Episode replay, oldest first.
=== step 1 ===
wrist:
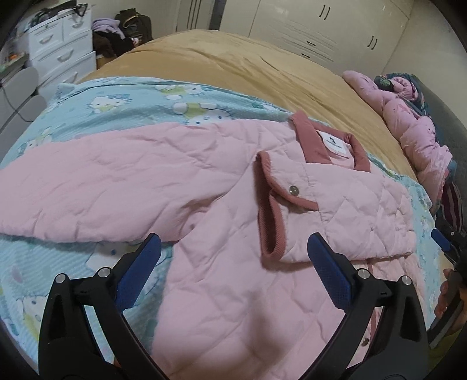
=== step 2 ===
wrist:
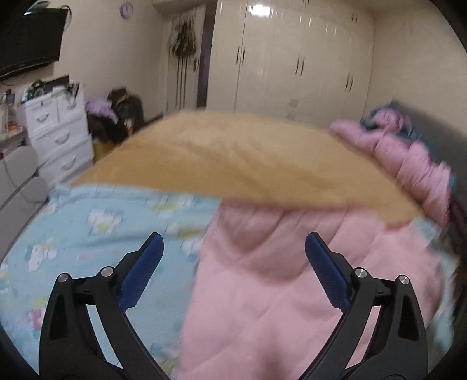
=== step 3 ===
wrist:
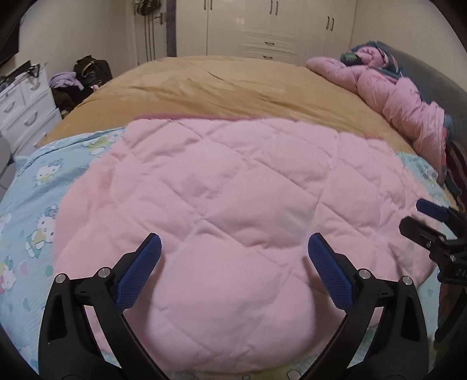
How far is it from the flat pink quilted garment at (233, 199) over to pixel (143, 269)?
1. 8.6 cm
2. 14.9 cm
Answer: 1
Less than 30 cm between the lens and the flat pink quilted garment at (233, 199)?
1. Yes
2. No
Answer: 1
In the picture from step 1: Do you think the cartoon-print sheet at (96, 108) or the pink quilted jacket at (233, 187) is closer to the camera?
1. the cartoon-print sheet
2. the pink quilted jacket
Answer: 2
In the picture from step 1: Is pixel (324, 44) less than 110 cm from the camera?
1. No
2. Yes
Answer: 1
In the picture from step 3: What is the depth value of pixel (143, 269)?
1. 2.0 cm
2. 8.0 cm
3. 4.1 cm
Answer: 2
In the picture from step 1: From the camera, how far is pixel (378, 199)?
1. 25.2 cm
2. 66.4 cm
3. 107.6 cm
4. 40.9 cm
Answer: 1
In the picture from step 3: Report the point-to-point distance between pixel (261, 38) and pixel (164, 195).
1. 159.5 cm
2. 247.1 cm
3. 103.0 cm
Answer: 2
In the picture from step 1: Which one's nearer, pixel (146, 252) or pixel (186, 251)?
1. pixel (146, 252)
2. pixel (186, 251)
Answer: 1
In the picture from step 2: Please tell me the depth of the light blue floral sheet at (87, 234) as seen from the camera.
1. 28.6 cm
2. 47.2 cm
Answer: 1
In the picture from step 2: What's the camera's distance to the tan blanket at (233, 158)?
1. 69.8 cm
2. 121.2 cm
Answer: 1
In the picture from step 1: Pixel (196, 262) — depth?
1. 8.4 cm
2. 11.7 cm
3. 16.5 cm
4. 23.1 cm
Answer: 3
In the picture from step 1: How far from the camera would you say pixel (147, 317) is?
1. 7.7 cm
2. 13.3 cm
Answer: 2
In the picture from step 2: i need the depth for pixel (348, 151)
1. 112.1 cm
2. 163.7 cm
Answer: 1
